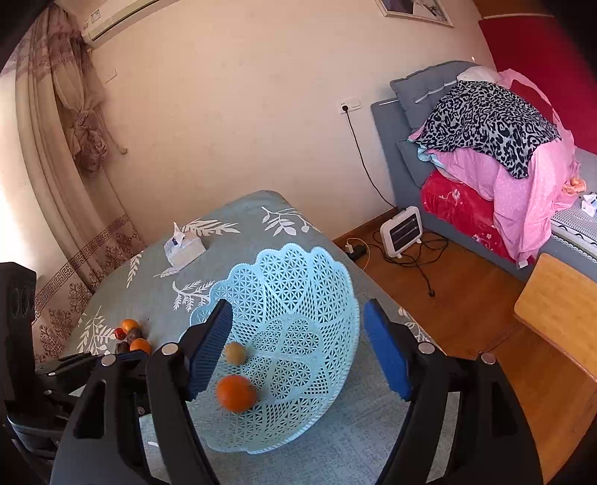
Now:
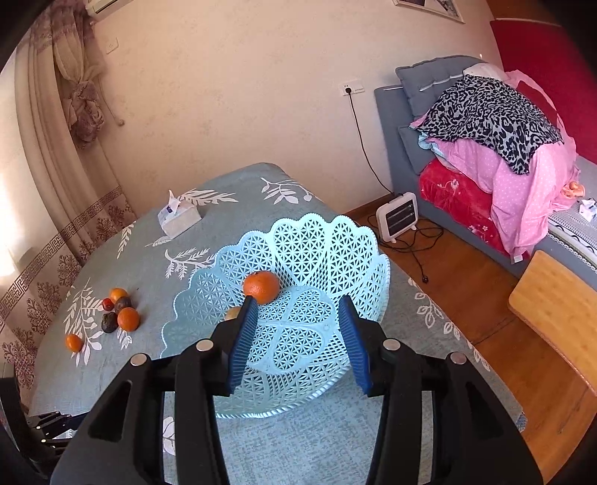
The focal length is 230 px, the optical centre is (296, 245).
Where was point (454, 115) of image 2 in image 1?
[451, 124]
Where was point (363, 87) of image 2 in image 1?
[360, 104]
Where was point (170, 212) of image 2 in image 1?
[175, 244]
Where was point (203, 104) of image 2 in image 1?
[204, 130]
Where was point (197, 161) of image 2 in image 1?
[201, 188]
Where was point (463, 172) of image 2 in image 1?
[463, 181]
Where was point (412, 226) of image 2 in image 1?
[417, 239]
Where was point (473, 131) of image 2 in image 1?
[470, 139]
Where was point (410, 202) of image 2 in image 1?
[414, 216]
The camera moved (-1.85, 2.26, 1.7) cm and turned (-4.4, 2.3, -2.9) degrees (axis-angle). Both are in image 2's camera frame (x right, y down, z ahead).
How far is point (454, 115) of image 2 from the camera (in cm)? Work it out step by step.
In image 1: (451, 124)
Lens distortion: too large to triangulate
Depth ≈ 98.3 cm
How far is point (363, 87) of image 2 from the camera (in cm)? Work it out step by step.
In image 1: (360, 104)
Lens distortion: too large to triangulate
Depth ≈ 125.6 cm
